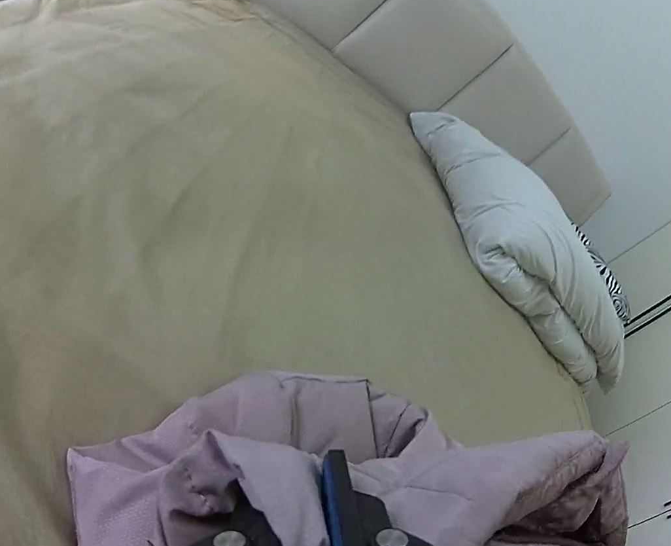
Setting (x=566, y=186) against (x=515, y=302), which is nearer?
(x=515, y=302)

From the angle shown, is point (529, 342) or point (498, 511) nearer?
point (498, 511)

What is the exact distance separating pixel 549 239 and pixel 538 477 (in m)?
0.77

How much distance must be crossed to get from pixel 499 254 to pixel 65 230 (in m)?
0.76

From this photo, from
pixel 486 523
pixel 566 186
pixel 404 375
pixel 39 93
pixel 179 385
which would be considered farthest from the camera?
pixel 566 186

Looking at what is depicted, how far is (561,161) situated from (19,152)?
172.5 cm

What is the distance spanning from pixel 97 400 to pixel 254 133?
0.35 m

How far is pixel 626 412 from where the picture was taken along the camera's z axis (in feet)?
4.54

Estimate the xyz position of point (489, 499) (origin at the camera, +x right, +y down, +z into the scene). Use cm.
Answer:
(5.0, 6.8, 10.4)

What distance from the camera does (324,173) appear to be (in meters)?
0.49

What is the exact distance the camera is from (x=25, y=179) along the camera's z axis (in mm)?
173

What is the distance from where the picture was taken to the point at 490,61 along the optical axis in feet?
4.04

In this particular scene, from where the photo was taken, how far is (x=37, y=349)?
0.13 m

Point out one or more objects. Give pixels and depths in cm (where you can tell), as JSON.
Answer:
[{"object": "folded white duvet", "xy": [525, 233], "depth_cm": 75.6}, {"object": "mauve padded jacket", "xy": [466, 483]}, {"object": "tan sheet", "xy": [73, 233], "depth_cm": 18.1}, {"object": "padded cream headboard", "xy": [433, 31], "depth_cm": 118.2}]

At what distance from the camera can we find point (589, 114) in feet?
4.54

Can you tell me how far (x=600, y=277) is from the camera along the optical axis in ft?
2.93

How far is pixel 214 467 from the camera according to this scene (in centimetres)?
8.9

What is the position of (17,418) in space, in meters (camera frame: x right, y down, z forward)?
(-0.119, 0.048, 0.108)
